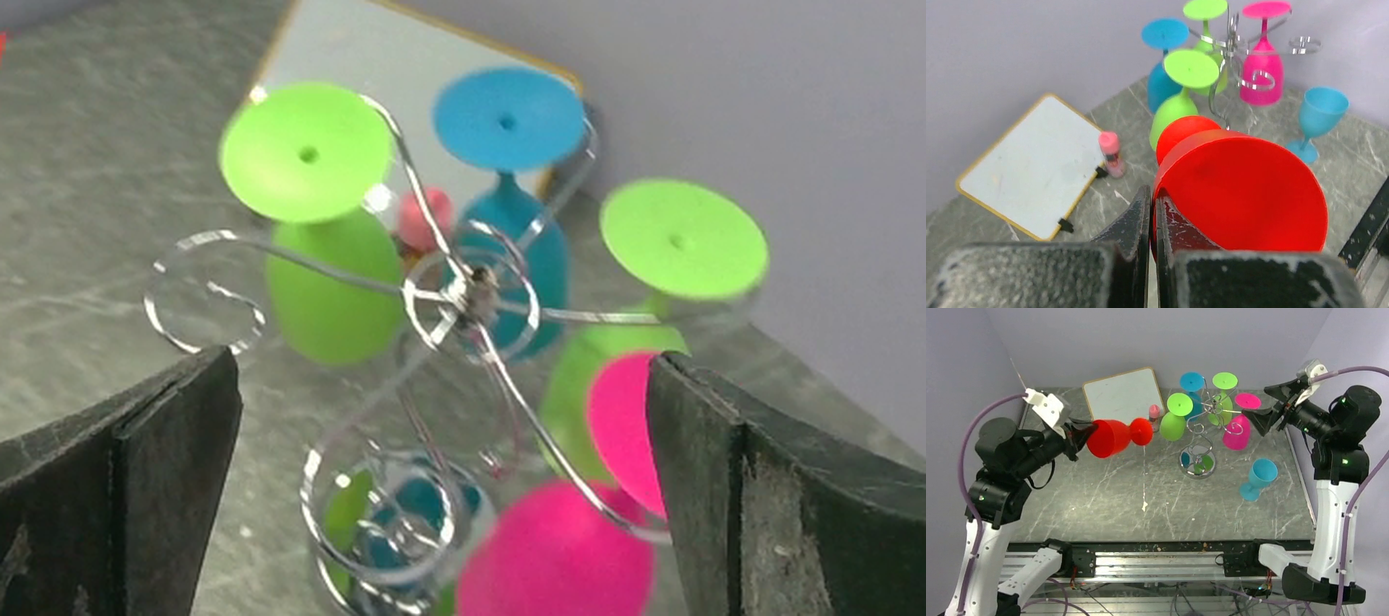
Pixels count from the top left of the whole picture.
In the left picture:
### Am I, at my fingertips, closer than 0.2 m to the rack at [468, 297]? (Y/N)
Y.

